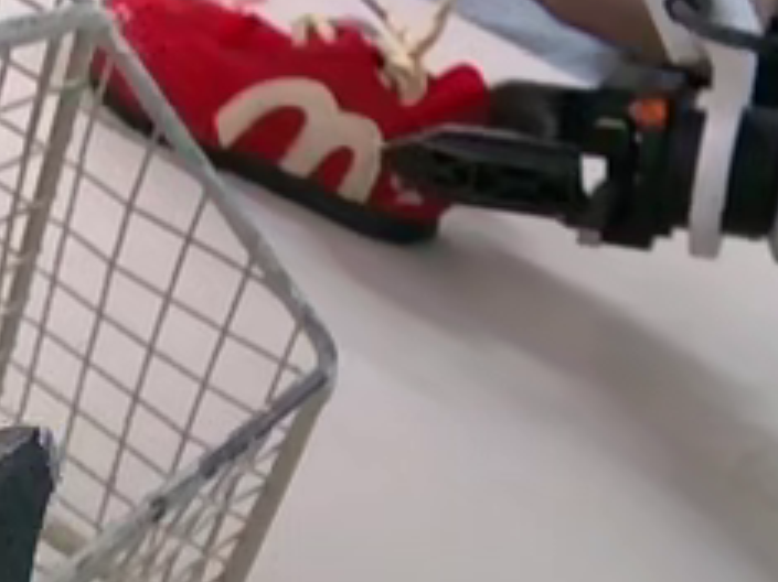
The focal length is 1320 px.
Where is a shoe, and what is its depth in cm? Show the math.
Pixel: (299, 114)
Endpoints: (245, 177), (310, 22)
Span in pixels = √((310 − 245)² + (177 − 22)²) = 168 px
Physical span ≈ 6.3 cm
Distance from the camera = focal length × physical span / span in pixels = 1320 × 6.3 / 168 = 49.5 cm
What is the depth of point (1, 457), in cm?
9.2
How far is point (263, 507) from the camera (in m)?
0.255
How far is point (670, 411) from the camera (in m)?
0.486
